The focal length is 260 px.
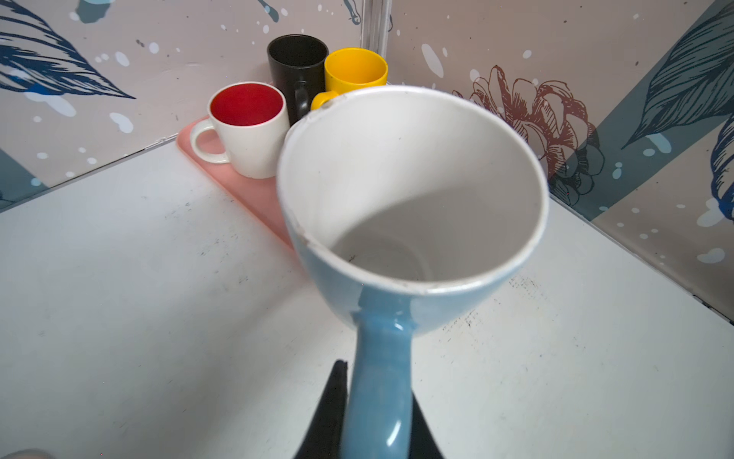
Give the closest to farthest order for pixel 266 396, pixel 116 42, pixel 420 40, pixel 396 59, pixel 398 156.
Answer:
pixel 398 156 < pixel 266 396 < pixel 116 42 < pixel 420 40 < pixel 396 59

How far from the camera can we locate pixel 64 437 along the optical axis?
0.655ft

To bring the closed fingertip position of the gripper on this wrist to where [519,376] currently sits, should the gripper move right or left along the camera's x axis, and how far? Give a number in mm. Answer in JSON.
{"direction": "right", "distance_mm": 149}

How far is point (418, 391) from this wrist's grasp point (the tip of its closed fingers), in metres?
0.175

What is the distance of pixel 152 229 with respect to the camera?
29.7 centimetres

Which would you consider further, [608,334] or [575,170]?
[575,170]

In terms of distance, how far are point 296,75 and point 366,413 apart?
1.154 ft

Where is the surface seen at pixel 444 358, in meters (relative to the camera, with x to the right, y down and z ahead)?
(0.076, 0.122, 0.251)

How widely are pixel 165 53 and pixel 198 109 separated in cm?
7.7

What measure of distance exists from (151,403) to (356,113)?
0.905 ft

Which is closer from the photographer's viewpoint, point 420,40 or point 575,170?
point 575,170

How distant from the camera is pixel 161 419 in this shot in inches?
8.27

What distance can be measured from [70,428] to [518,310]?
413 millimetres

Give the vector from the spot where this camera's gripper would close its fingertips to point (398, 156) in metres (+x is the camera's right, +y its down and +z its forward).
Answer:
(0.016, -0.079, 0.022)

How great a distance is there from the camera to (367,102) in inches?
3.90

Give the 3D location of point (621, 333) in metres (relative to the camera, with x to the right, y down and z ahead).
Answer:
(0.277, 0.111, 0.279)

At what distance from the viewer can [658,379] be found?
25.8 centimetres

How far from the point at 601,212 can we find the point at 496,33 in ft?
0.980

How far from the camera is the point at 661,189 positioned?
0.329 metres

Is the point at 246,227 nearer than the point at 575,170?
Yes

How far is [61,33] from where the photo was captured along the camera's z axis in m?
0.278

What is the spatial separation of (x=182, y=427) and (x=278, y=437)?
7.7 centimetres

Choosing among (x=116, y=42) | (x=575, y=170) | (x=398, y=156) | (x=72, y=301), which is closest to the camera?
(x=398, y=156)

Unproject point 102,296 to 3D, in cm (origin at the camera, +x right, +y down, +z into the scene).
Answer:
(-26.0, 6.7, 25.5)

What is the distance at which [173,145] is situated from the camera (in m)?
0.370

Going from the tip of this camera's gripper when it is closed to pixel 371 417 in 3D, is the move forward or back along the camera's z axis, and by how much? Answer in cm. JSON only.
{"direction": "back", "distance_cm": 3.8}

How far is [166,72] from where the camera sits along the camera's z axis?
35.8 centimetres
